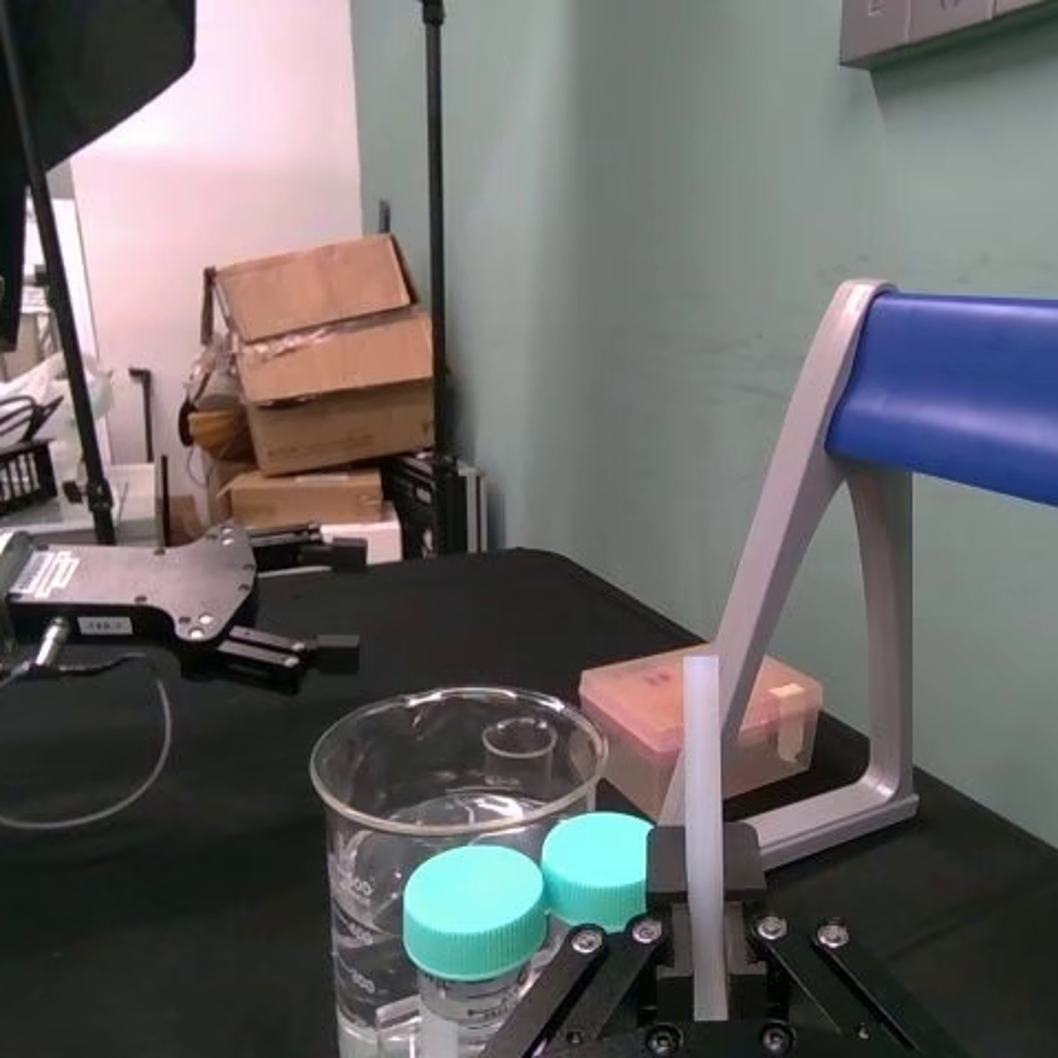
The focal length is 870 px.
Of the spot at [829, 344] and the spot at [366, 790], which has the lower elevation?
the spot at [366, 790]
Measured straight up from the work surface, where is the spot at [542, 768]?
3.8 inches
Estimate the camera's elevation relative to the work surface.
10.5 inches
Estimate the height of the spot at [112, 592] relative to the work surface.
4.9 inches
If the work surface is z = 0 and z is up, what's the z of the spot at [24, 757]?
0.0 inches
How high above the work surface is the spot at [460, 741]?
4.0 inches
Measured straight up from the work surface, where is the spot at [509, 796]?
3.3 inches
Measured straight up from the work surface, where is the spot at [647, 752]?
1.5 inches
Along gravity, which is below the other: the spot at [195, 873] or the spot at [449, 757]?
the spot at [195, 873]
